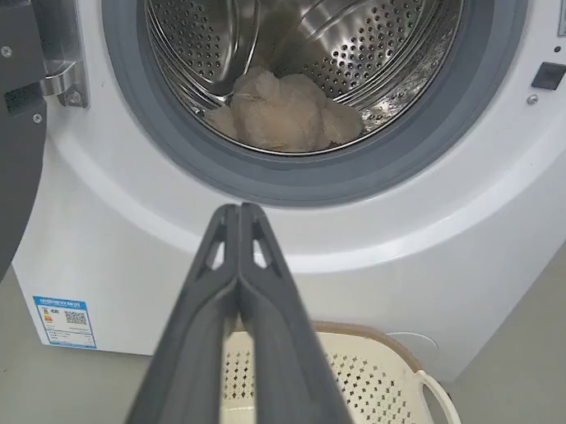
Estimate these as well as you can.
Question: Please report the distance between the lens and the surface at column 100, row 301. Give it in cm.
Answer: 49.7

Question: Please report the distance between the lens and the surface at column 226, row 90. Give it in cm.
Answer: 73.7

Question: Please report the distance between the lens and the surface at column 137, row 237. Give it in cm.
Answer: 42.9

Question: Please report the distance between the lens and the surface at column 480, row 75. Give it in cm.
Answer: 34.4

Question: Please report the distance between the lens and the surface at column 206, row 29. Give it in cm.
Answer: 66.9

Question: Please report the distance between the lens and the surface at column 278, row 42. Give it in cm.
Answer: 68.7

